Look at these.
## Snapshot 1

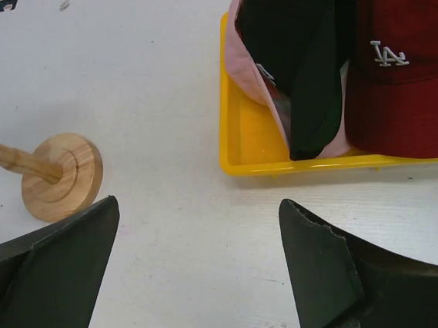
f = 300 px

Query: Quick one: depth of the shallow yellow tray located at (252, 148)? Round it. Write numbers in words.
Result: Seventeen inches
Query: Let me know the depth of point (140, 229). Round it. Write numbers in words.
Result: Eighteen inches
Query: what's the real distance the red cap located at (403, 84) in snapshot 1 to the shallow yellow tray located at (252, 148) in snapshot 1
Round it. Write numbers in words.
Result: Eight inches
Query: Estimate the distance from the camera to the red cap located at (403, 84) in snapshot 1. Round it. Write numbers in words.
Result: Twelve inches
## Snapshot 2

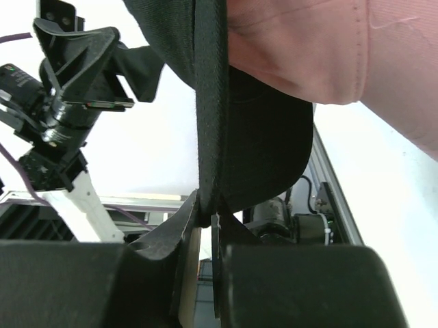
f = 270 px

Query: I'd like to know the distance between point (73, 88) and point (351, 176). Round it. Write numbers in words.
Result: Fifteen inches
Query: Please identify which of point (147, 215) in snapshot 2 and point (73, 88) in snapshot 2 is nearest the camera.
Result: Point (73, 88) in snapshot 2
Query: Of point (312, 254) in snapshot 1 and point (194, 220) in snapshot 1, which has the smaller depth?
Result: Point (312, 254) in snapshot 1
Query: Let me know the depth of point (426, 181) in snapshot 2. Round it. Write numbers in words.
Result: Nine inches
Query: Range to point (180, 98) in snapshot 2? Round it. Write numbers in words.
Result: Twenty-six inches
